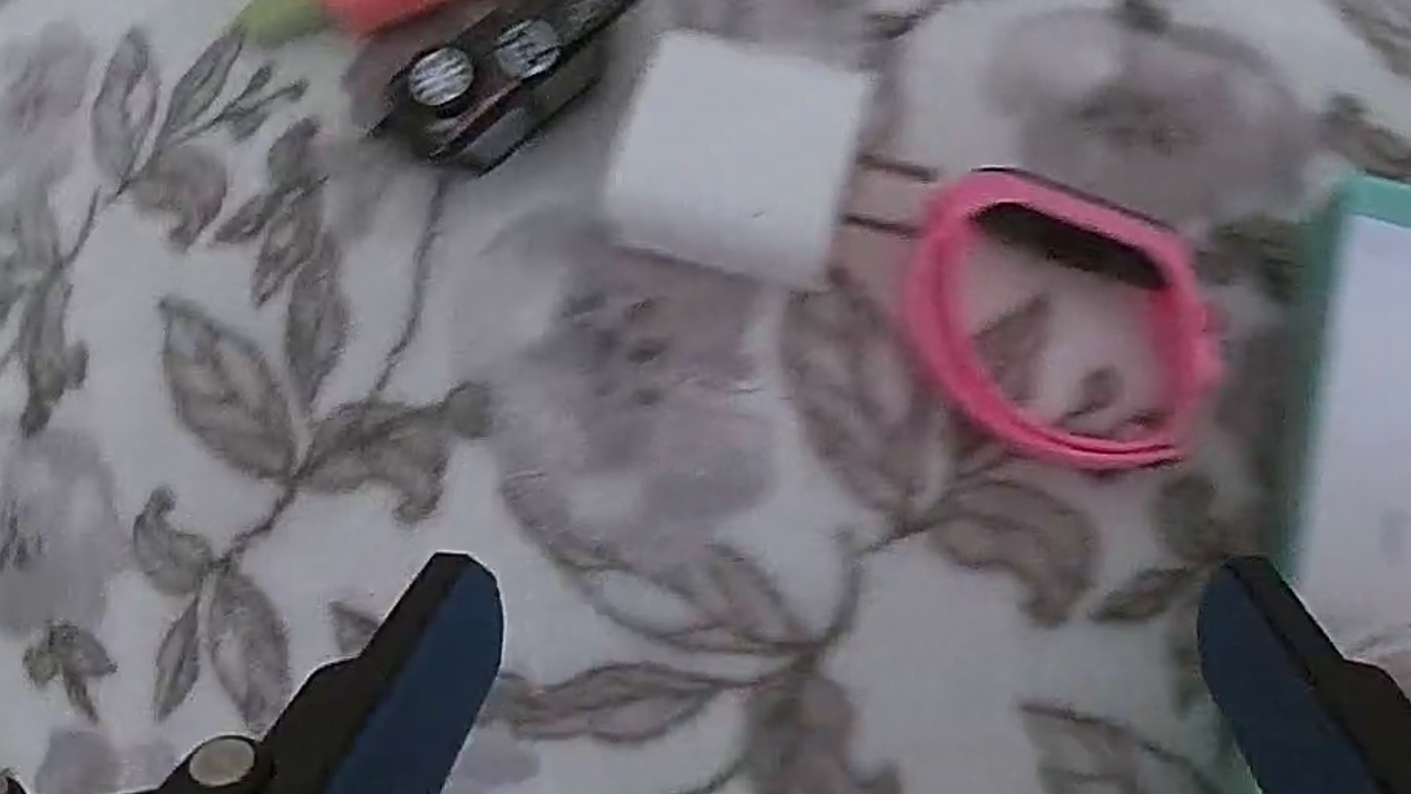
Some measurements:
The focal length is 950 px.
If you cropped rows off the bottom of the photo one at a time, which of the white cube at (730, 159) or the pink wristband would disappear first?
The pink wristband
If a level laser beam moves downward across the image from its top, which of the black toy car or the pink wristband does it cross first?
The black toy car
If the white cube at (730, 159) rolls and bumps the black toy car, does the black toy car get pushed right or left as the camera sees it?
Left
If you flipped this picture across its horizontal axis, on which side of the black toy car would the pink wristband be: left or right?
Right
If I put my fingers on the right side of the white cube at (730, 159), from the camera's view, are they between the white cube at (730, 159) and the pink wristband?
Yes
